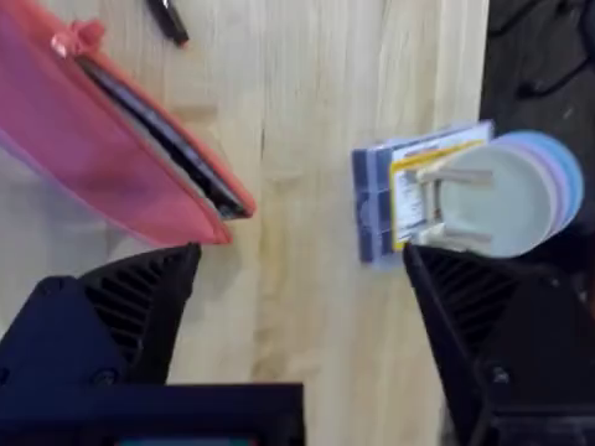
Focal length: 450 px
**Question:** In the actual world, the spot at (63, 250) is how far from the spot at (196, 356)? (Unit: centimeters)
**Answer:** 15.0 cm

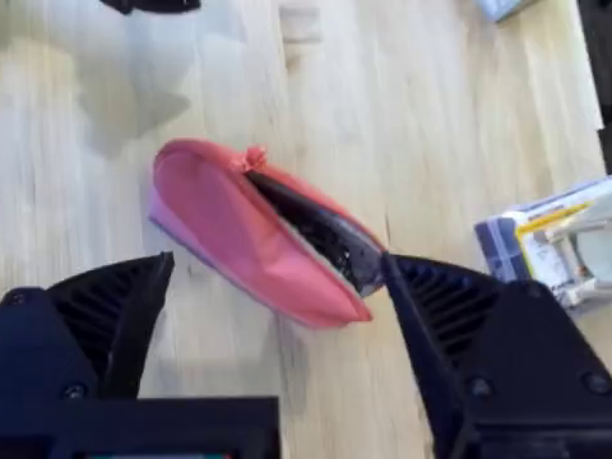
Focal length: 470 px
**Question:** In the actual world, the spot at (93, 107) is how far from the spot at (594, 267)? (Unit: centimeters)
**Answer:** 53.3 cm

